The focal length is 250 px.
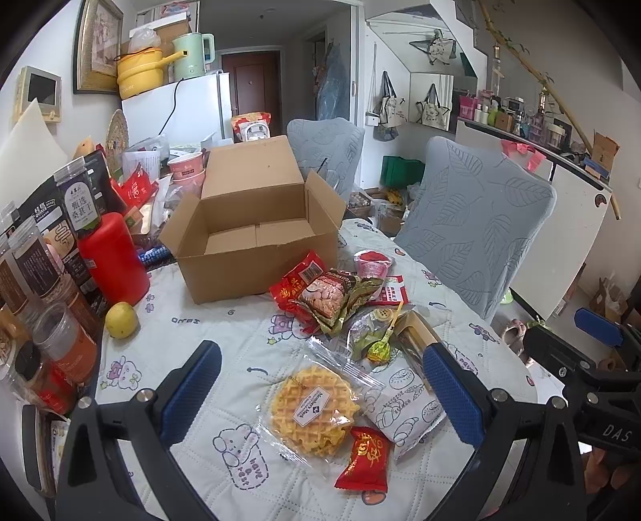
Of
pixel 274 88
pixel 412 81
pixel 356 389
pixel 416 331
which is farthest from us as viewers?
pixel 274 88

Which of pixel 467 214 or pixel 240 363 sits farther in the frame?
pixel 467 214

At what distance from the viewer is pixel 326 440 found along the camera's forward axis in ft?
0.612

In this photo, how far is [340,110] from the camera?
6.019 ft

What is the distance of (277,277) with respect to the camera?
13.90 inches

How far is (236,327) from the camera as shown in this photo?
0.318m

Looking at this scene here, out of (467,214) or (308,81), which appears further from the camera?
(308,81)

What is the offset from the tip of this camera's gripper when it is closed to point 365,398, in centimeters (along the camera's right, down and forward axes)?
(4.5, 8.9, 8.3)

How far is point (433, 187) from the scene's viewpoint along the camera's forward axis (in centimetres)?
67.4

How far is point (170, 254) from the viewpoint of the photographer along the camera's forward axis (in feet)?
1.485

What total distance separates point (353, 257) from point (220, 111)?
3.124 ft

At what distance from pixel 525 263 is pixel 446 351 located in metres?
1.659

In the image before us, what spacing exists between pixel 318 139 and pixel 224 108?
48.0 centimetres

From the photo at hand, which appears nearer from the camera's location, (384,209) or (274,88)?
(384,209)

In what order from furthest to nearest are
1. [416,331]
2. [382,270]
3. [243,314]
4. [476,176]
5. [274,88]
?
[274,88] > [476,176] > [382,270] > [243,314] > [416,331]

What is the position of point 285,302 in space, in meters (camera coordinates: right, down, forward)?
(-0.045, 0.041, 0.322)

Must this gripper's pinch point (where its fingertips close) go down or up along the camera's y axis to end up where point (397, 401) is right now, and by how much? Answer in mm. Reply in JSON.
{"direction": "down", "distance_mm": 91}

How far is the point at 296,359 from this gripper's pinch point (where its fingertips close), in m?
0.166

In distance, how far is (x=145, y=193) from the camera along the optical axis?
0.463 meters

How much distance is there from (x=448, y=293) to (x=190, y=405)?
0.400m

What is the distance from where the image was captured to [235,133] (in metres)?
0.865

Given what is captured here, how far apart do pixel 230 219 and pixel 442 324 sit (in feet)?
1.520

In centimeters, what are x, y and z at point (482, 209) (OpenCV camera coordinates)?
(45.3, -17.2, 55.6)

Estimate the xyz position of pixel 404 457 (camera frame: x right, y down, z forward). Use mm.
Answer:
(85, 186, 184)

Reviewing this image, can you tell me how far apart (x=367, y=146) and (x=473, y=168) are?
160.1 cm

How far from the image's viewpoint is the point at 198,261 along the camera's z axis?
301 mm

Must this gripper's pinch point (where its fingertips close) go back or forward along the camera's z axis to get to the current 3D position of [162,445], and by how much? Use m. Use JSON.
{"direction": "back", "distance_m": 0.087}
